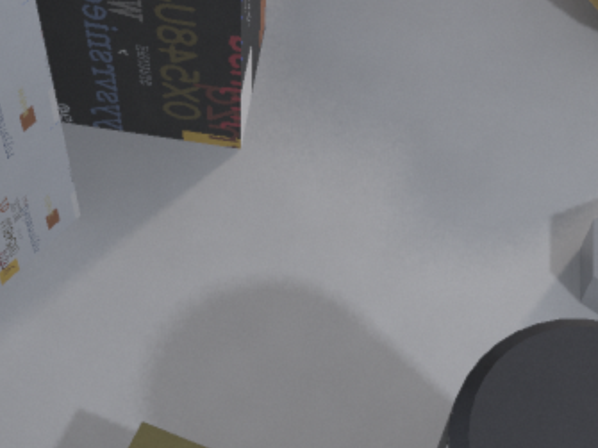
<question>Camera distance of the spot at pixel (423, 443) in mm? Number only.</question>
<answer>415</answer>
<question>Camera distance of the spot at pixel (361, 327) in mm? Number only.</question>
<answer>435</answer>
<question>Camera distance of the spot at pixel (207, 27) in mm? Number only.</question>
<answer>410</answer>
